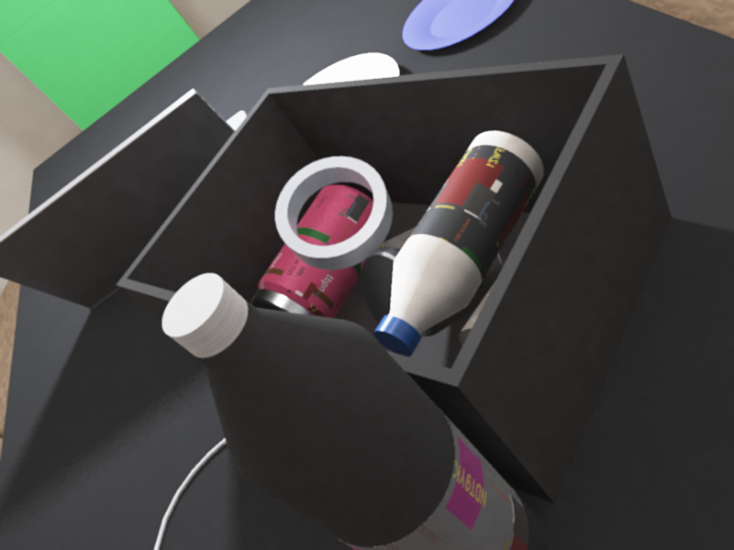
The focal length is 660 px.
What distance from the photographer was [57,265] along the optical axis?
2.749 ft

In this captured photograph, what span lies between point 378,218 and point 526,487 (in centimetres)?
23.1

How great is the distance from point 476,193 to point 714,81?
0.316 meters

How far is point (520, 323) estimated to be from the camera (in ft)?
1.266

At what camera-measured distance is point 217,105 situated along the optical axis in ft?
3.872

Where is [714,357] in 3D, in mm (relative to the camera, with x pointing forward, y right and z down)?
(461, 244, 58)

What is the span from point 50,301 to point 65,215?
32.3 cm

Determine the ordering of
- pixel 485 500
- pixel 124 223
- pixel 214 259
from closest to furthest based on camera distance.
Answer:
pixel 485 500 < pixel 214 259 < pixel 124 223

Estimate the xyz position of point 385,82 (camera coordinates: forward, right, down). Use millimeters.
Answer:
(577, 17, -169)

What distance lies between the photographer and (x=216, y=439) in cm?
66.3

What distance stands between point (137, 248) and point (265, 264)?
0.275 metres

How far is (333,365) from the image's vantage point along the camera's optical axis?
0.914ft

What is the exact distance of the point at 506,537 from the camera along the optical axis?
1.259 feet

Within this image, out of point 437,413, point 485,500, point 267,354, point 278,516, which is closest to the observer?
point 267,354

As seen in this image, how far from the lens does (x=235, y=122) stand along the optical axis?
107.1cm

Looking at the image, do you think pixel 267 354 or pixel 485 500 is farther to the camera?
pixel 485 500

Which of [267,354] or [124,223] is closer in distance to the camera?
[267,354]

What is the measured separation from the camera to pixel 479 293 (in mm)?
541

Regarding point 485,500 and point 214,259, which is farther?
point 214,259

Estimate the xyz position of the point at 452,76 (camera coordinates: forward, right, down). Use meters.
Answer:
(0.530, 0.069, -0.160)

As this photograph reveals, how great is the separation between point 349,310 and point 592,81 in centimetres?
32.7

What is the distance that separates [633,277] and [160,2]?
5.447 feet

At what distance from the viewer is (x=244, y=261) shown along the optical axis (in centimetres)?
69.2
